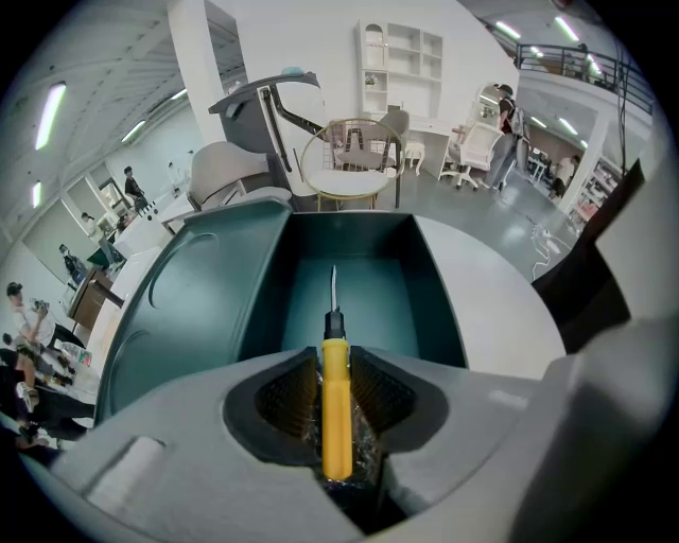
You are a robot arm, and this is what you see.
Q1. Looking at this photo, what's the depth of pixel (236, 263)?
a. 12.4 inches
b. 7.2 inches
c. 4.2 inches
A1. c

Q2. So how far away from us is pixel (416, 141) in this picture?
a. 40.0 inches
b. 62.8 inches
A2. b

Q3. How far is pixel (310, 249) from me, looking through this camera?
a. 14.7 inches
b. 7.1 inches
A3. b

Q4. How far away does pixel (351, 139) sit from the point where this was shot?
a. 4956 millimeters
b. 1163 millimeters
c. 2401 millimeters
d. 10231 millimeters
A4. b

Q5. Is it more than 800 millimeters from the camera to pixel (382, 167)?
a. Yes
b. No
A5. a

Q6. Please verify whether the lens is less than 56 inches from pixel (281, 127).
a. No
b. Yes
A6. b

